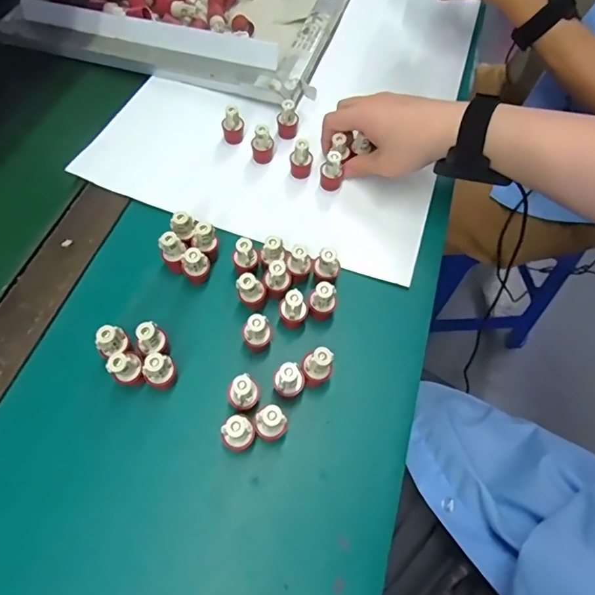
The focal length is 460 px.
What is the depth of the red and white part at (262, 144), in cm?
47.0
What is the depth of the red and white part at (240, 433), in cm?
32.7
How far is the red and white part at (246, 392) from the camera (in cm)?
34.1
